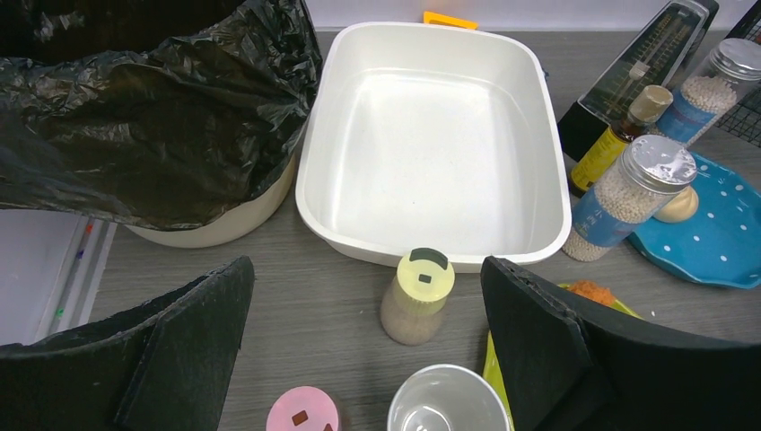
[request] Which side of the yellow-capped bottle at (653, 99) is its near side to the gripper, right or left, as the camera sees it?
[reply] Left
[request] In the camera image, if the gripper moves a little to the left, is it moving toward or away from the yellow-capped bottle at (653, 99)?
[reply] Away from
